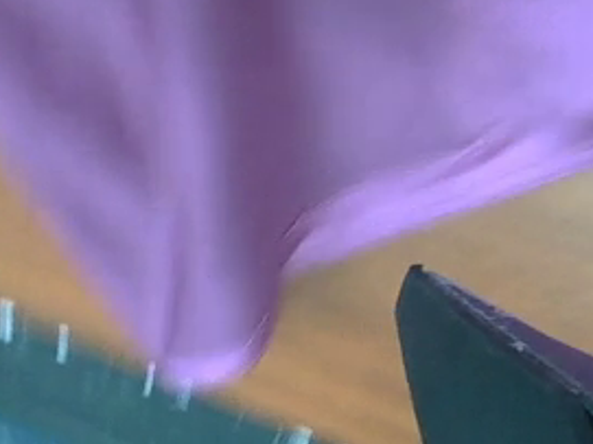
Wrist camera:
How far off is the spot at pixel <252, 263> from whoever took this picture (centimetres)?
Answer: approx. 27.4 centimetres
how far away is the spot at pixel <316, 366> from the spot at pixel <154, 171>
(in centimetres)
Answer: approx. 8.6 centimetres
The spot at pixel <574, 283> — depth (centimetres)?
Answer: approx. 25.9 centimetres
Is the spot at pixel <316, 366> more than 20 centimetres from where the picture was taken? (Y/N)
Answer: Y
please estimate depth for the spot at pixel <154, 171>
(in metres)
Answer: approx. 0.263 metres
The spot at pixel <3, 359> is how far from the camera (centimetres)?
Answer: approx. 31.8 centimetres
